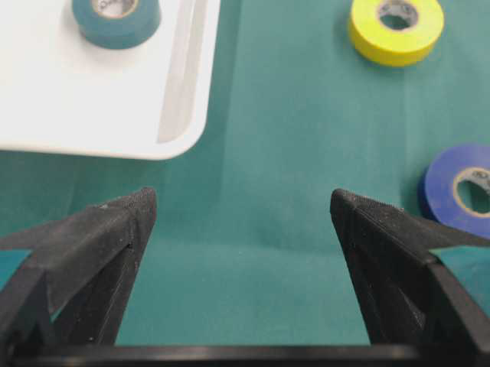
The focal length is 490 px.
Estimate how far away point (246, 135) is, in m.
0.372
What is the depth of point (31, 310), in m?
0.088
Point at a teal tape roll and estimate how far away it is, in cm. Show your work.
Location: (116, 24)
Opposite edges: (79, 24), (158, 24)
Apparent size = 158 − 79 = 79 px
Real size ≈ 6.3 cm
Depth = focal length × real size ÷ apparent size = 490 × 6.3 ÷ 79 = 39.1 cm
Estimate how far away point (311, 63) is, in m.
0.397
